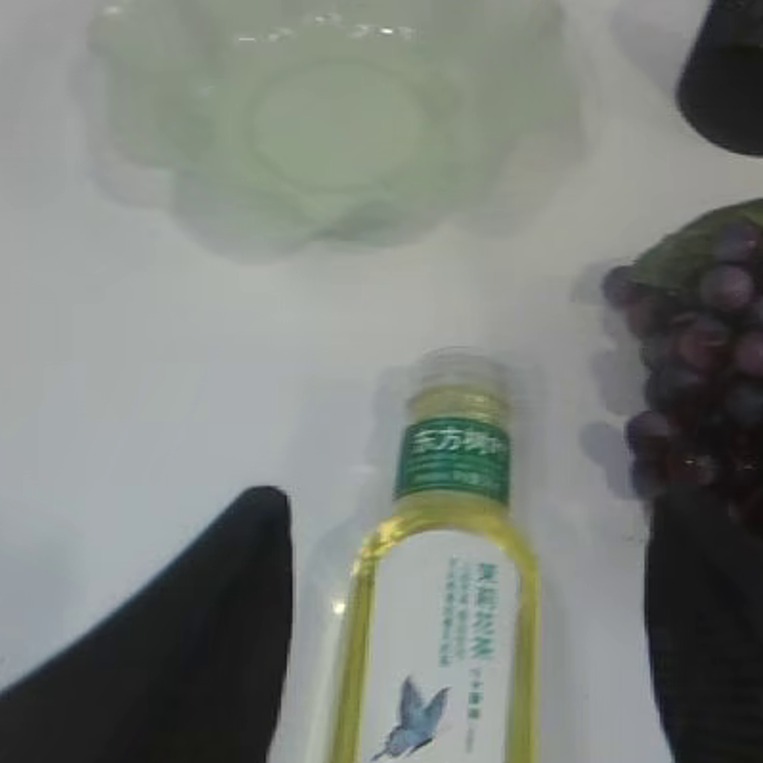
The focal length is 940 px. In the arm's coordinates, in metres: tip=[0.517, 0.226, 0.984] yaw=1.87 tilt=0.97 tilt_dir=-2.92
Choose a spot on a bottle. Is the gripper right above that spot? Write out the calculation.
Bottle: pixel (435, 714)
Where the gripper would land: (392, 757)
Offset right in the picture ≈ 0.011 m
Offset up in the picture ≈ 0.010 m
Picture right, in the arm's axes = (cos(yaw), sin(yaw)) = (cos(1.87), sin(1.87)) = (-0.295, 0.956)
Picture up, in the arm's axes = (-sin(yaw), cos(yaw)) = (-0.956, -0.295)
Move = offset right · picture right + offset up · picture up = 0.011 · (-0.295, 0.956) + 0.010 · (-0.956, -0.295) = (-0.013, 0.008) m
New position = tip + move = (0.517, 0.226) + (-0.013, 0.008) = (0.504, 0.234) m
Distance to move = √((-0.013)² + 0.008²) = 0.015 m
Lined up (within 0.02 m)? 0.015 < 0.02, so yes
